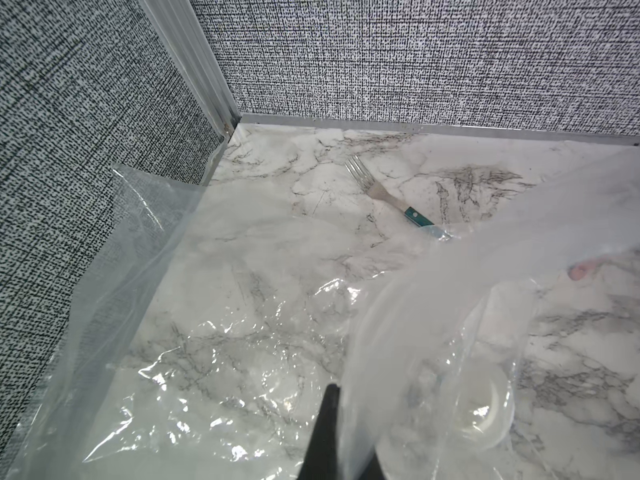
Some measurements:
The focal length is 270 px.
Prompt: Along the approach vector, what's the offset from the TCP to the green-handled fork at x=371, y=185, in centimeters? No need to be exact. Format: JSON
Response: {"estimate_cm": 29}

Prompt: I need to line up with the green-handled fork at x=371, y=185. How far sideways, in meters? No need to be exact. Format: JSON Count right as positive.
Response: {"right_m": 0.05}

